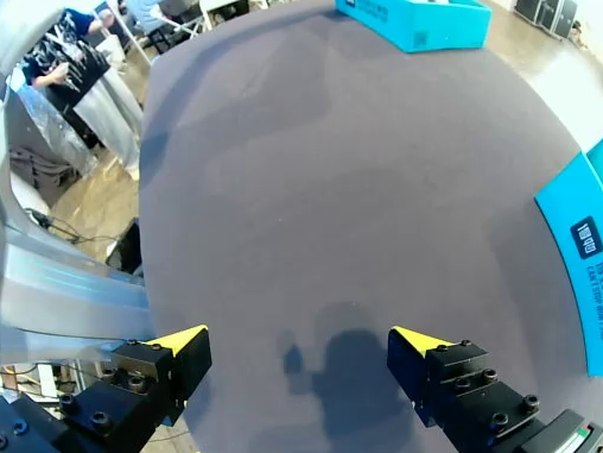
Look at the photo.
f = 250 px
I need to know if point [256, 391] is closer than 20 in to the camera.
yes
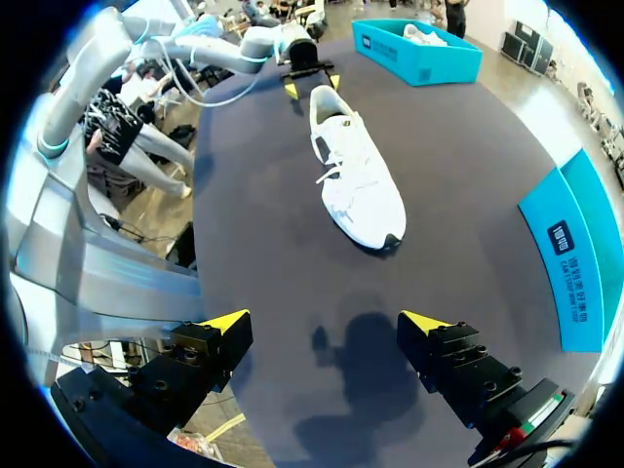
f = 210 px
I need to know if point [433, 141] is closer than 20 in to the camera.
yes
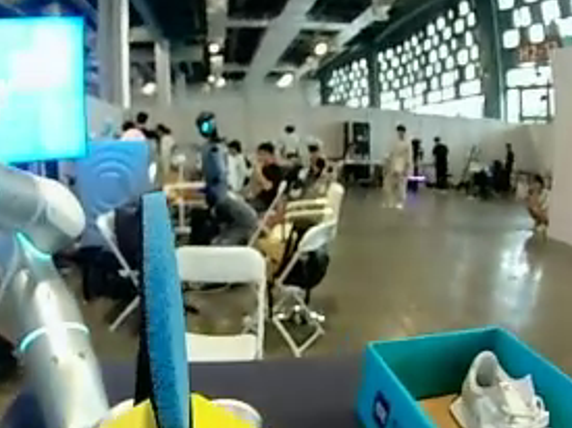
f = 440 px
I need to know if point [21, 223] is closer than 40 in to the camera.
yes
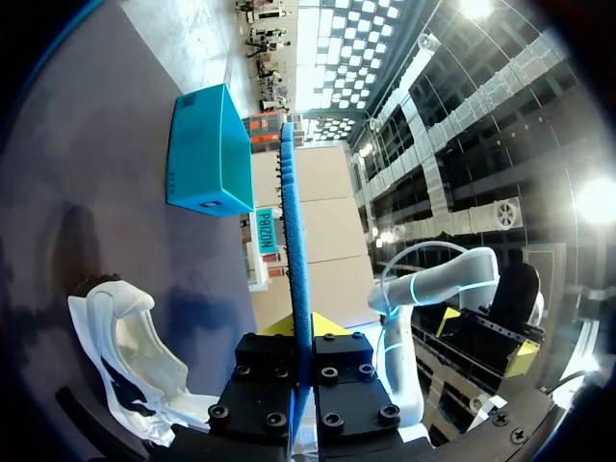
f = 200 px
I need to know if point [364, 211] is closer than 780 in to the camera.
yes
